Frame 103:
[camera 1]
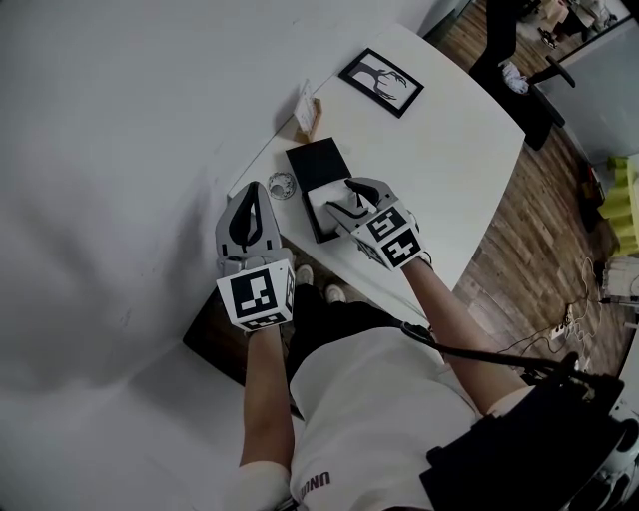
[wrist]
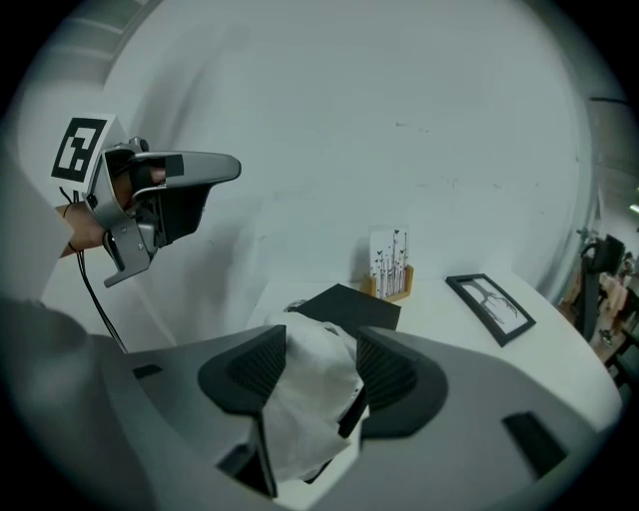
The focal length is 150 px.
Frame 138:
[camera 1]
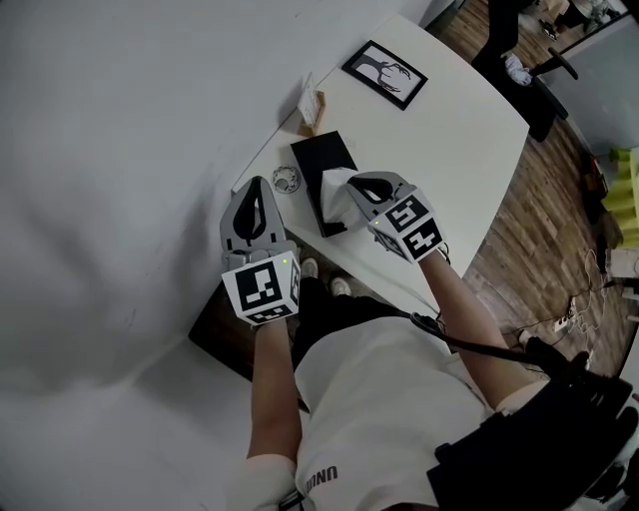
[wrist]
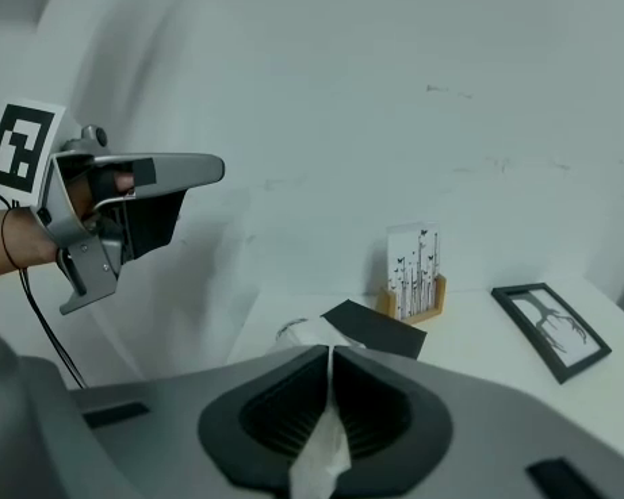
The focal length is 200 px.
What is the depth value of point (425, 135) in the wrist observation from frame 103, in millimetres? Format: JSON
{"estimate_mm": 194}

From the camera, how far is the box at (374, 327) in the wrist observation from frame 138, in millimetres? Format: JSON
{"estimate_mm": 212}

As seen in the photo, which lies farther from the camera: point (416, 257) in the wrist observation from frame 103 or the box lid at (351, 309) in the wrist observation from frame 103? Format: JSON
{"estimate": "point (416, 257) in the wrist observation from frame 103"}

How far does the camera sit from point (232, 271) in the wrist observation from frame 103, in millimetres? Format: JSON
{"estimate_mm": 320}

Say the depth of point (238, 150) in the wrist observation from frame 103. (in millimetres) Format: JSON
{"estimate_mm": 220}

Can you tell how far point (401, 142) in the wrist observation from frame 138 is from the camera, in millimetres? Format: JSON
{"estimate_mm": 226}

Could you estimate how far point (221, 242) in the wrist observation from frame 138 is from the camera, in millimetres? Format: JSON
{"estimate_mm": 320}

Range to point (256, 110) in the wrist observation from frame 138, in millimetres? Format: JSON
{"estimate_mm": 232}

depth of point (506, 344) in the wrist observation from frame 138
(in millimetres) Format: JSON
{"estimate_mm": 196}

